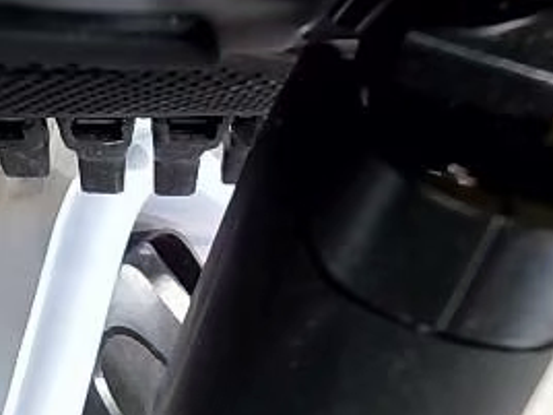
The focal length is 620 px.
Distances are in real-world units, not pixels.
Input: What's the spatial distance between the point at (1,54) and the point at (128,81)?
Output: 2.0 cm
Input: Depth estimate for the point at (1,54), please.
[A] 6.2 cm
[B] 9.9 cm
Output: [A] 6.2 cm
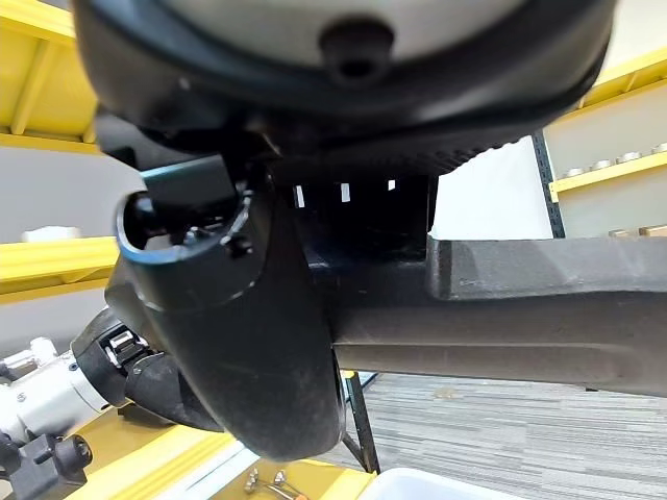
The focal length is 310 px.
Input: What's the spatial distance between the point at (352,326) and the point at (318,376)?
Output: 1.6 cm
Input: Depth estimate for the point at (25,400), please.
[A] 5.9 cm
[B] 19.4 cm
[C] 10.7 cm
[D] 35.3 cm
Output: [B] 19.4 cm
